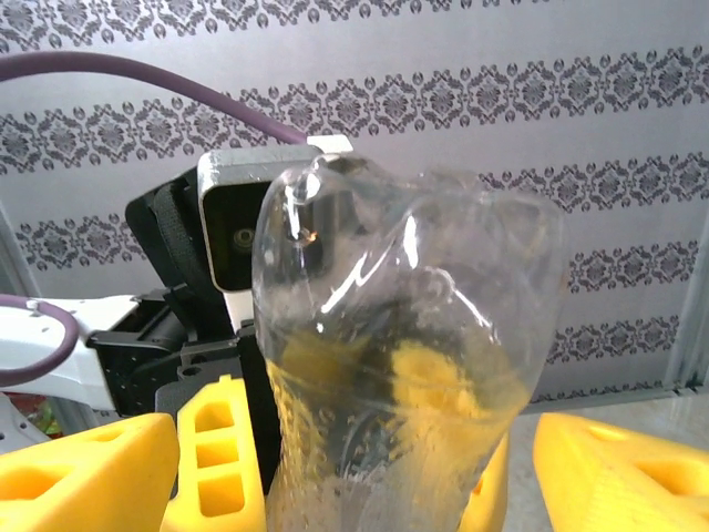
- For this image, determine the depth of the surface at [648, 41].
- 53.5 centimetres from the camera.
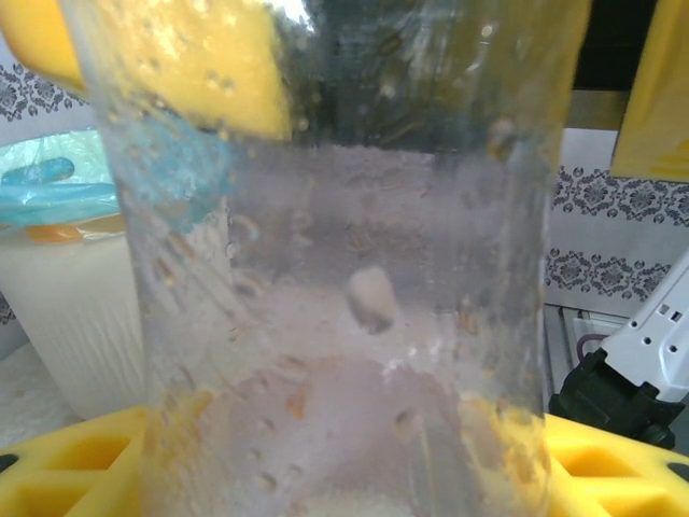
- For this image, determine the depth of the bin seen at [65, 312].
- 39.5 centimetres from the camera.
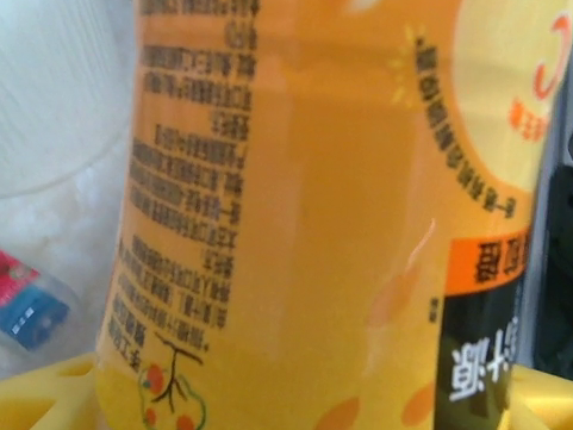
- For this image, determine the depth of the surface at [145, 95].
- 6.2 centimetres from the camera.
